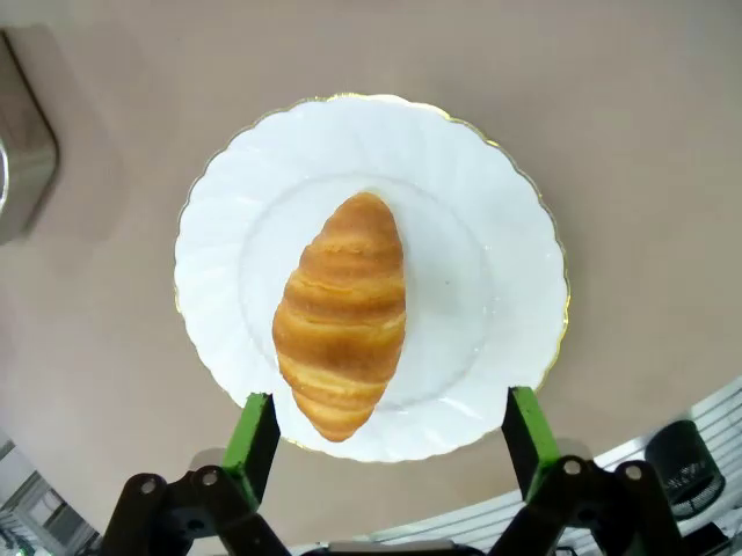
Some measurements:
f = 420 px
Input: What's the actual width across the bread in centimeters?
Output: 6.4
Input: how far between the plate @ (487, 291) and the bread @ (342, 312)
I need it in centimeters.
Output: 7.6
